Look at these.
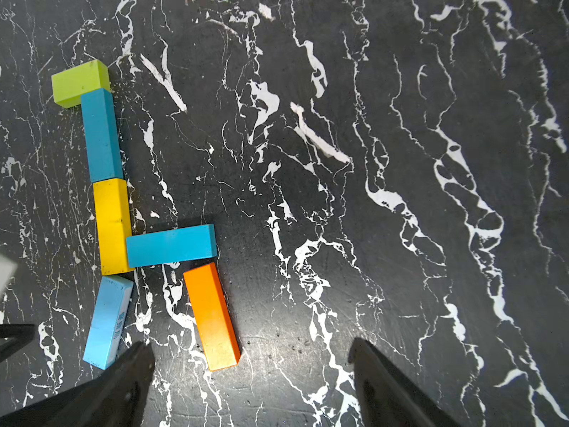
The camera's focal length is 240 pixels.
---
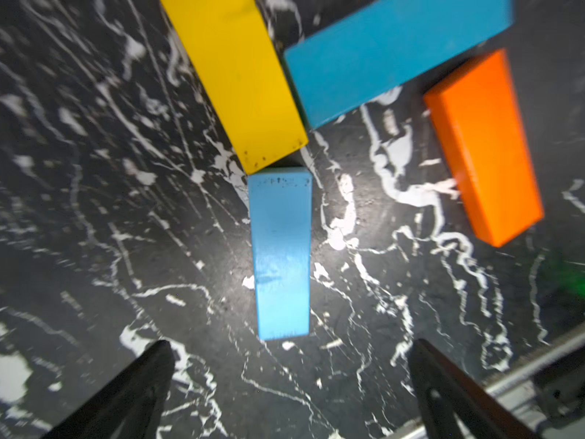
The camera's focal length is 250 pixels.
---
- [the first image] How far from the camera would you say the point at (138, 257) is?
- Its depth is about 22cm.
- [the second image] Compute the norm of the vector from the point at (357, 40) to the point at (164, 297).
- 15cm
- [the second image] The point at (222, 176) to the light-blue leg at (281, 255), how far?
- ~5cm
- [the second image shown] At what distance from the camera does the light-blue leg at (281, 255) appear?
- Roughly 12cm.
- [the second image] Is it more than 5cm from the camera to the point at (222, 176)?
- yes
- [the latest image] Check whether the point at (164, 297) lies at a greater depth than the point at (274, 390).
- no
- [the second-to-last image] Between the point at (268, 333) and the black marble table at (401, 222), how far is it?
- Roughly 15cm.
